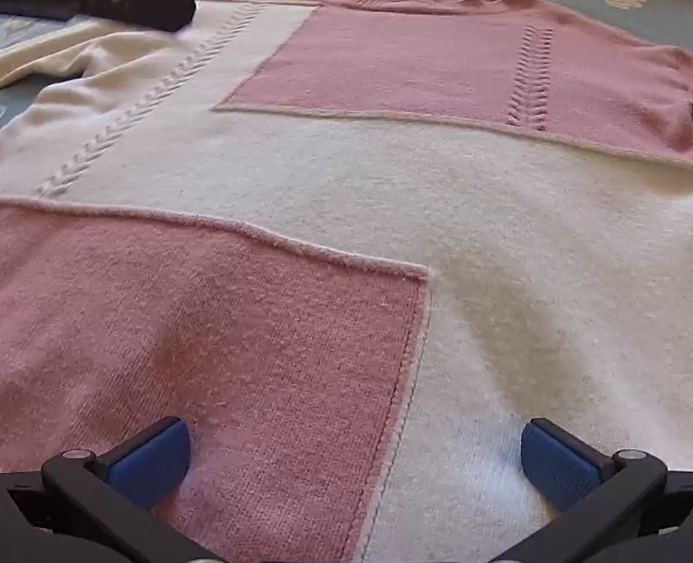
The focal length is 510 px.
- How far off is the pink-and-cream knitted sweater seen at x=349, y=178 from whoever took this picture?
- 224mm.
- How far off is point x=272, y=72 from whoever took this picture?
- 311mm.
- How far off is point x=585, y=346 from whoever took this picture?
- 158mm.
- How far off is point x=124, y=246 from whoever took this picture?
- 200mm.
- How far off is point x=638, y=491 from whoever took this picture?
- 71mm.
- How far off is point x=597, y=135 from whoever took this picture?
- 239mm.
